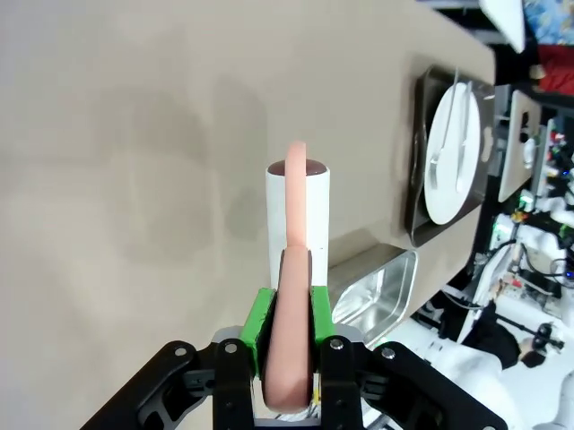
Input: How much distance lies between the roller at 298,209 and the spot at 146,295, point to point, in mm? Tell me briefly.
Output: The distance separating the roller at 298,209 and the spot at 146,295 is roughly 157 millimeters.
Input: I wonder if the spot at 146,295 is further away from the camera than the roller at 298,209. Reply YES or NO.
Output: YES
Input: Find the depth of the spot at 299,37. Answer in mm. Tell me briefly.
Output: The range from the camera to the spot at 299,37 is 273 millimeters.
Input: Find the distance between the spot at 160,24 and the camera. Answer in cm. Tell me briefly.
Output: Looking through the camera, the spot at 160,24 is about 19 centimeters away.
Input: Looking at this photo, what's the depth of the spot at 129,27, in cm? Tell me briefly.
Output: The estimated depth of the spot at 129,27 from the camera is 18 centimeters.
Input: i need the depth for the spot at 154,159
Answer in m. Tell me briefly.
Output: The estimated depth of the spot at 154,159 from the camera is 0.23 meters.
